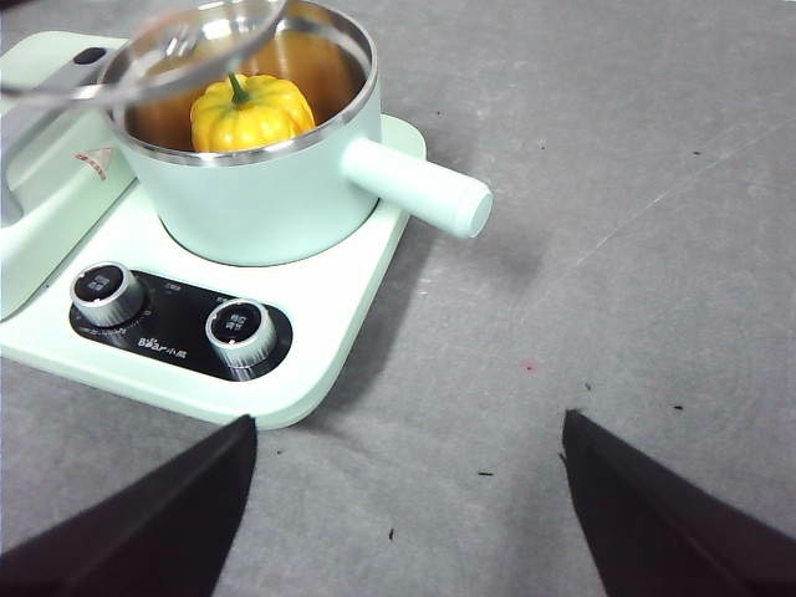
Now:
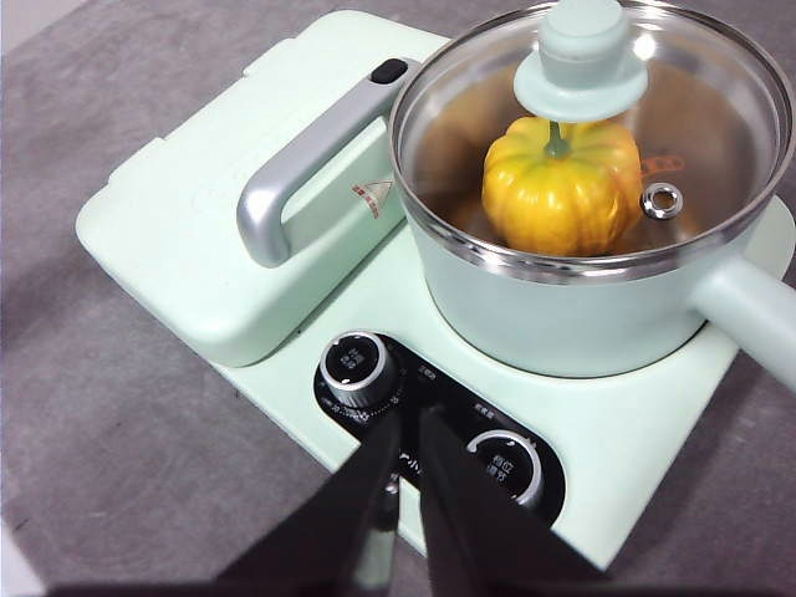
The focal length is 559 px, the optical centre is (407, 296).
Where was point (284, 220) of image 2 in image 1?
[12, 187]
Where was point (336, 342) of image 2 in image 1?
[81, 275]
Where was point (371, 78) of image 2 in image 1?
[74, 62]
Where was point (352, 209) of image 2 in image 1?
[78, 171]
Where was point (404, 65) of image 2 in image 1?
[103, 50]
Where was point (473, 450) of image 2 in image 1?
[214, 317]
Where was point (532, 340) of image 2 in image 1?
[246, 231]
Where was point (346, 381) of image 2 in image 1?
[96, 300]
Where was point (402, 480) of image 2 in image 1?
[162, 364]
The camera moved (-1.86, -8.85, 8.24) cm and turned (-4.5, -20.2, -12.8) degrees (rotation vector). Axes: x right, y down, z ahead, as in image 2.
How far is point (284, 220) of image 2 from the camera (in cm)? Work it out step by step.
In image 1: (12, 187)
Lens distortion: small
With the camera's turn undone = (12, 187) rotated by (4.5, 20.2, 12.8) degrees = (283, 106)
Shift in y = 106 - 220 = -114 px
Pixels from centre = 106 - 296 = -190 px
Depth = (focal length · move down - pixels from centre · move ahead) / shift = (559 · (-8.85) - (-190) · 8.24) / (-114) = (-4947.15 - (-1565.6)) / (-114) = -3381.55 / (-114) = 29.7 cm
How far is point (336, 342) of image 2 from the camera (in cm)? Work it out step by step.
In image 1: (81, 275)
Lens distortion: small
With the camera's turn undone = (81, 275) rotated by (4.5, 20.2, 12.8) degrees = (320, 193)
Shift in y = 193 - 342 = -149 px
Pixels from centre = 193 - 296 = -103 px
Depth = (focal length · move down - pixels from centre · move ahead) / shift = (559 · (-8.85) - (-103) · 8.24) / (-149) = (-4947.15 - (-848.72)) / (-149) = -4098.43 / (-149) = 27.5 cm
